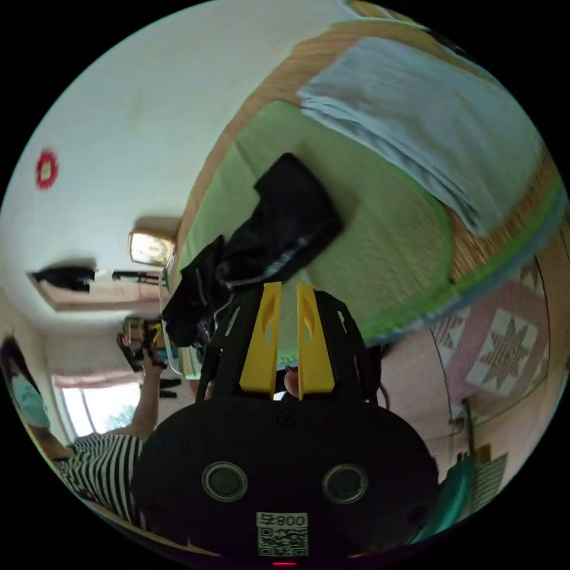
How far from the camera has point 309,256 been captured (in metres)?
0.210

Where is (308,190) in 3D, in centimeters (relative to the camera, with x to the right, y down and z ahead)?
(2.9, -13.1, 19.8)

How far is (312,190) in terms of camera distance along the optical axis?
194 millimetres

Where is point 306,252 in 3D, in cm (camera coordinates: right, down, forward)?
(2.6, -4.8, 20.9)

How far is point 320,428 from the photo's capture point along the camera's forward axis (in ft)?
0.136

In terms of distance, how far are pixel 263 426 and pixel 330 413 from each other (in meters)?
0.022

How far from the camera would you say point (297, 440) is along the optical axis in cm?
3.9

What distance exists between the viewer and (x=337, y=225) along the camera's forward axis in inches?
7.09

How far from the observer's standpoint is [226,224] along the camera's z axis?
37.2 cm

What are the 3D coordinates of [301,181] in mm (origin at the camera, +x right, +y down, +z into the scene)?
(21, -149, 204)

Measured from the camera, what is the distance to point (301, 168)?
0.205 m

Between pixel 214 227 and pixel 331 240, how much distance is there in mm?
369

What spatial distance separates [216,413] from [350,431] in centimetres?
4.4

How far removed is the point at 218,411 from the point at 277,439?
0.070ft

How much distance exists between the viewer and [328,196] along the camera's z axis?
189 mm

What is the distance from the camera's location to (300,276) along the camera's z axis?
0.224 metres
